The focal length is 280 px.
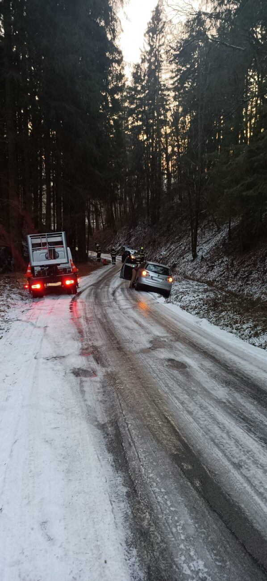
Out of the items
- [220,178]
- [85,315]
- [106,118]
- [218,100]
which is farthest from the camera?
[106,118]

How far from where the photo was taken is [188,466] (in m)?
2.72

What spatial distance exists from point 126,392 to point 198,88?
40.5 ft

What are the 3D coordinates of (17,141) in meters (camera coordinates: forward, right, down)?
(15.89, -6.63, -8.49)

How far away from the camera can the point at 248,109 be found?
11.1 meters

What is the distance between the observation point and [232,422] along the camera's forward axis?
3434 millimetres

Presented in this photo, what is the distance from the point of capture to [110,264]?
29438 mm

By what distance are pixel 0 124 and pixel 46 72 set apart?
4052mm

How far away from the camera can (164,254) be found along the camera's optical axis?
2855 cm

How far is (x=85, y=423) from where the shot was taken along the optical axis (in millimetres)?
3373

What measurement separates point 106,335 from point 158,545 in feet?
15.5

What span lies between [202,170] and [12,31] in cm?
1288

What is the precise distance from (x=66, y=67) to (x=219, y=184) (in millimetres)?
10569

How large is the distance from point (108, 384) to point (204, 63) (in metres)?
10.1

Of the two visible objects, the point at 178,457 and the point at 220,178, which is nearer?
the point at 178,457

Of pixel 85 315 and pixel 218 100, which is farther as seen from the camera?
pixel 218 100

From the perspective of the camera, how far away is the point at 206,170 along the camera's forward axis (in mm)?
19531

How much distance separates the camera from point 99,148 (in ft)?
72.9

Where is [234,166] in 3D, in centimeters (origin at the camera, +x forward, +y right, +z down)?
(1018, 369, -453)

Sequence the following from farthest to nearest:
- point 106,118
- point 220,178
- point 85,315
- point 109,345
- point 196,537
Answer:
point 106,118, point 220,178, point 85,315, point 109,345, point 196,537

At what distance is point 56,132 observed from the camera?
1861cm

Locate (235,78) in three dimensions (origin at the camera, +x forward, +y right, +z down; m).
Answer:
(8.79, 3.20, -6.68)

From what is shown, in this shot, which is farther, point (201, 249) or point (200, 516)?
point (201, 249)
